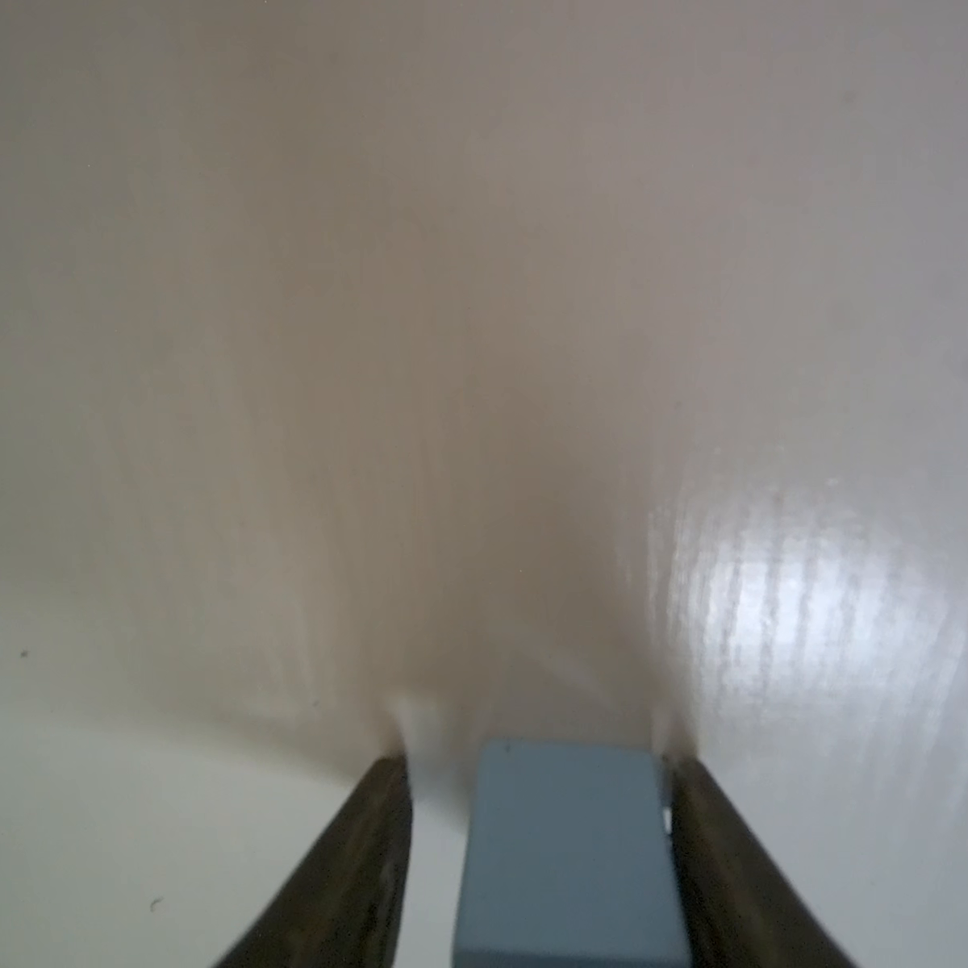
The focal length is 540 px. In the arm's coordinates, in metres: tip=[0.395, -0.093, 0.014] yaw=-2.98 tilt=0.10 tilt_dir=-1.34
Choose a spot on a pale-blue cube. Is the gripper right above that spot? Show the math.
Pale-blue cube: at (571, 855)
Where the gripper would land: (539, 779)
Error right in the image ≈ 0.004 m
Error up in the image ≈ 0.008 m (measured parallel to the ground, though from here the point appears below the landing spot)
Image right, in the arm's axes = (cos(yaw), sin(yaw)) = (cos(-2.98), sin(-2.98)) = (-0.987, -0.161)
Image up, in the arm's axes = (-sin(yaw), cos(yaw)) = (0.161, -0.987)
Move = error right × image right + error up × image up = 0.004 × (-0.987, -0.161) + 0.008 × (0.161, -0.987) = (-0.003, -0.009) m
Target = tip + move = (0.395, -0.093) + (-0.003, -0.009) = (0.392, -0.102) m
Length of the move = √((-0.003)² + (-0.009)²) = 0.009 m
Lined up (within 0.02 m)? 0.009 < 0.02, so yes
